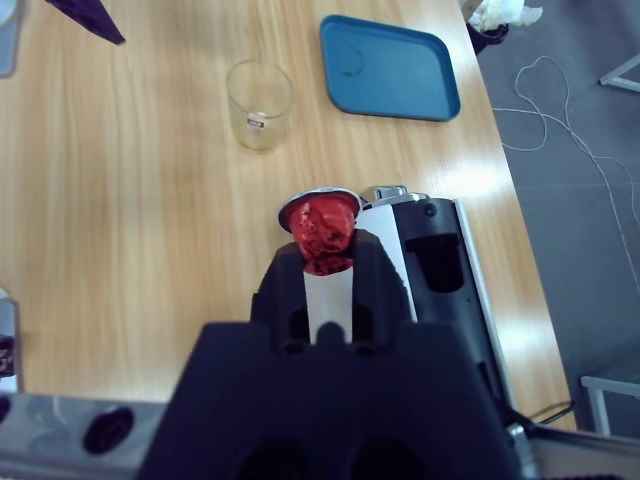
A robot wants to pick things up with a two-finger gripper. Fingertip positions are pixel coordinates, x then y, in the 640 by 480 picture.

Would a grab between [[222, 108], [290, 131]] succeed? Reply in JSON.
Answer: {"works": true}

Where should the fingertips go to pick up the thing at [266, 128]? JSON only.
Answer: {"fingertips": [[220, 102], [285, 139]]}

